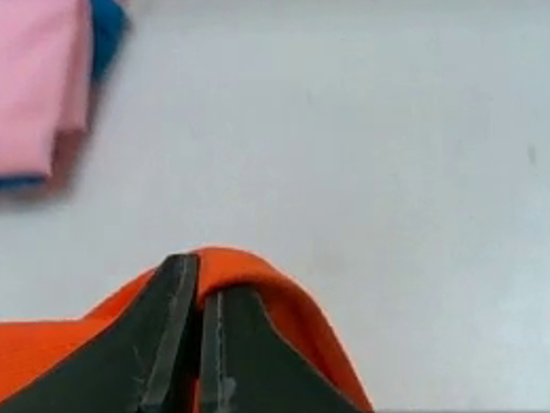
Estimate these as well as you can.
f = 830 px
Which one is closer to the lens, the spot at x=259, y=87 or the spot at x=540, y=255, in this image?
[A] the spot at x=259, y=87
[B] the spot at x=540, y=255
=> B
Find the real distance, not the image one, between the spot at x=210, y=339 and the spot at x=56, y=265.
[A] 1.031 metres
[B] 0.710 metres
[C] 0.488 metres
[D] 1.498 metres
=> B
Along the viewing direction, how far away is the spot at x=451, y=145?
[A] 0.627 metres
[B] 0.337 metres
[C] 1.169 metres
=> A
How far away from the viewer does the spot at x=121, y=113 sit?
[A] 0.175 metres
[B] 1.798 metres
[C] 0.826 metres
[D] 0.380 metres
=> C
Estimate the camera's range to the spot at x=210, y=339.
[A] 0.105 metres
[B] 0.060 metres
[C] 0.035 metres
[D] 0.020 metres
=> A
